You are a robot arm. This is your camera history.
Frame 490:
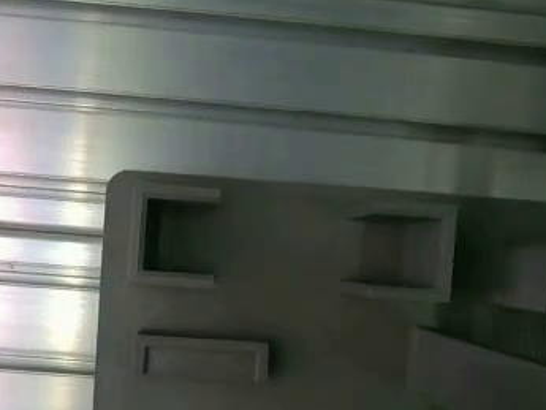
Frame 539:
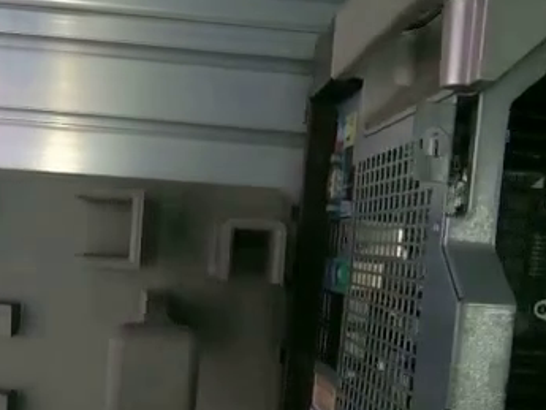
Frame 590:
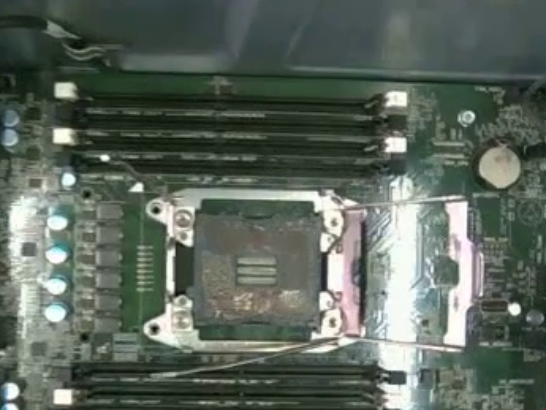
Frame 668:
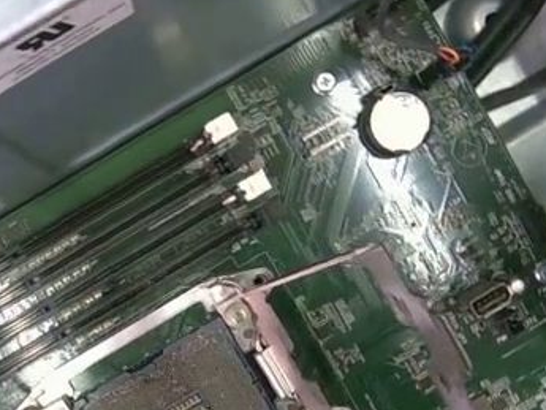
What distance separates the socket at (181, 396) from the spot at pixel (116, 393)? 2.2 cm
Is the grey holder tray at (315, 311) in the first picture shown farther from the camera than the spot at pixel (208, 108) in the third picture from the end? Nope
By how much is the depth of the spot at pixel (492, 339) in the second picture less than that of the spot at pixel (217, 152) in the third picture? 11.4 cm
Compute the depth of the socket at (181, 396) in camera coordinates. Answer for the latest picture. 20.7 cm
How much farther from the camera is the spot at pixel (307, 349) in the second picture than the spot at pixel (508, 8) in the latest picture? 8.8 cm
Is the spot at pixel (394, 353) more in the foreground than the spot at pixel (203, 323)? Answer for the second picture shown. Yep
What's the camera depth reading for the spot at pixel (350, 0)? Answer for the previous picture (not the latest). 23.2 cm
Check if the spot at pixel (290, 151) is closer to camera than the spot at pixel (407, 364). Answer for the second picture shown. Nope
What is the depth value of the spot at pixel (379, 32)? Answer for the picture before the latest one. 26.4 cm
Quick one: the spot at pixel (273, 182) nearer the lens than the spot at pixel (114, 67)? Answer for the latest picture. Nope
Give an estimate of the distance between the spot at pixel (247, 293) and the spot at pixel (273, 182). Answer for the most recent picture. 3.9 cm
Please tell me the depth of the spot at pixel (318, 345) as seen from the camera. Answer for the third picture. 29.5 cm
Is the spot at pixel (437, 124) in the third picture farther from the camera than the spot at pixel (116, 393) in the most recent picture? Yep
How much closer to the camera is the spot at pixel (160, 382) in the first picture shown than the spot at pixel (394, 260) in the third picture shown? 4.4 cm
